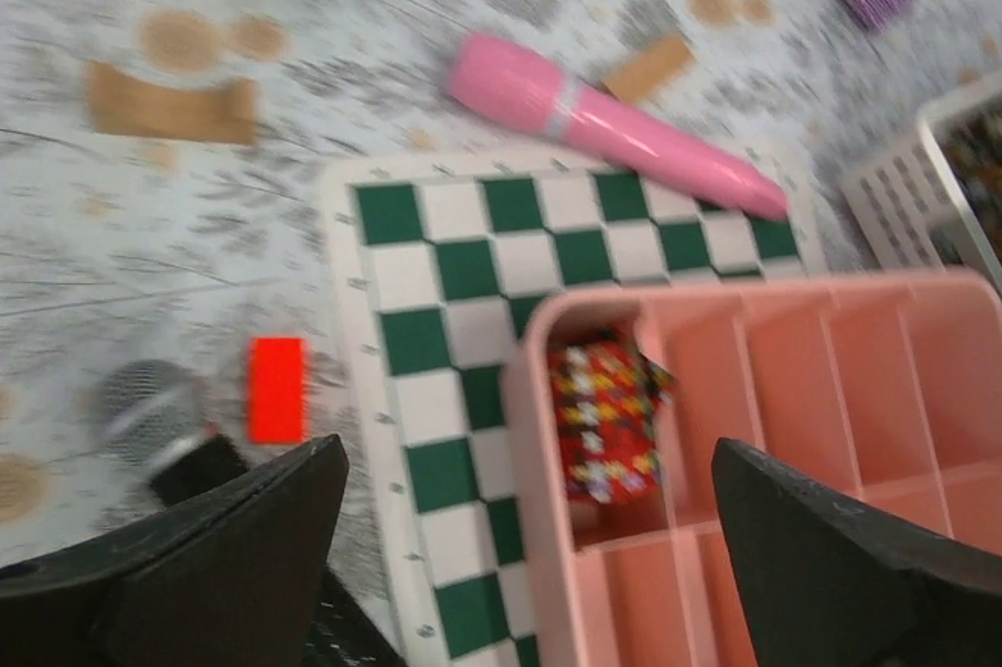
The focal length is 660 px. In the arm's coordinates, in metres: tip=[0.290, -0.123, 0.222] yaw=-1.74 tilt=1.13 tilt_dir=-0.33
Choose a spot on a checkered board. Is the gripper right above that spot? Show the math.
Checkered board: at (469, 233)
Spot straight below the gripper: (398, 491)
Offset right in the picture ≈ 0.033 m
Offset up in the picture ≈ 0.149 m
Picture right, in the arm's axes = (cos(yaw), sin(yaw)) = (cos(-1.74), sin(-1.74)) = (-0.168, -0.986)
Picture up, in the arm's axes = (-sin(yaw), cos(yaw)) = (0.986, -0.168)
Move = offset right * picture right + offset up * picture up = 0.033 * (-0.168, -0.986) + 0.149 * (0.986, -0.168) = (0.141, -0.058) m
New position = tip + move = (0.290, -0.123) + (0.141, -0.058) = (0.431, -0.181) m
Distance to move = sqrt(0.141^2 + (-0.058)^2) = 0.152 m
Lined up (within 0.02 m)? 0.152 >= 0.02, so no
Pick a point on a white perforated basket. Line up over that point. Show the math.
White perforated basket: at (903, 194)
Spot straight below the gripper: (398, 491)
Offset right in the picture ≈ 0.316 m
Offset up in the picture ≈ 0.198 m
Picture right, in the arm's axes = (cos(yaw), sin(yaw)) = (cos(-1.74), sin(-1.74)) = (-0.168, -0.986)
Picture up, in the arm's axes = (-sin(yaw), cos(yaw)) = (0.986, -0.168)
Move = offset right * picture right + offset up * picture up = 0.316 * (-0.168, -0.986) + 0.198 * (0.986, -0.168) = (0.142, -0.345) m
New position = tip + move = (0.290, -0.123) + (0.142, -0.345) = (0.432, -0.468) m
Distance to move = sqrt(0.142^2 + (-0.345)^2) = 0.373 m
Lined up already (within 0.02 m)? 0.373 >= 0.02, so no
